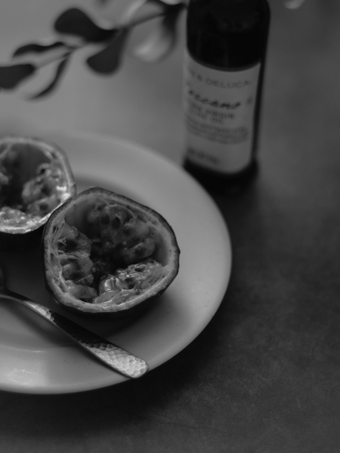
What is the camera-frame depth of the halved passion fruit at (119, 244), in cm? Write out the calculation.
Edges: (42, 252), (179, 252)
True size parallel to the image plane ≈ 6.2 cm
Size in pixels = 179 - 42 = 137 px
Focal length ≈ 1020 px
Depth = focal length * true size / size in pixels = 1020 * 6.2 / 137 = 46.2 cm
